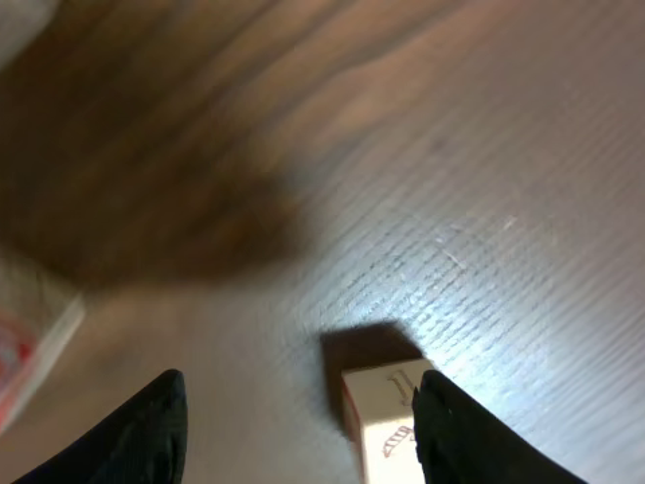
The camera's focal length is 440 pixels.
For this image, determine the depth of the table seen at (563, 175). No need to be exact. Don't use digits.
Fifteen centimetres
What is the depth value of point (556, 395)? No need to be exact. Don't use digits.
Sixteen centimetres
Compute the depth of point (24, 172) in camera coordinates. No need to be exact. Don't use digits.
Twelve centimetres
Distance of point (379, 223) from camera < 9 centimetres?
Nope
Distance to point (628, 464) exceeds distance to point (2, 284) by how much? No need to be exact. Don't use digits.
Seven centimetres
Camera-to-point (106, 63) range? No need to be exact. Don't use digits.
Twelve centimetres
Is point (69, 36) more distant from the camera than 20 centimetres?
Nope
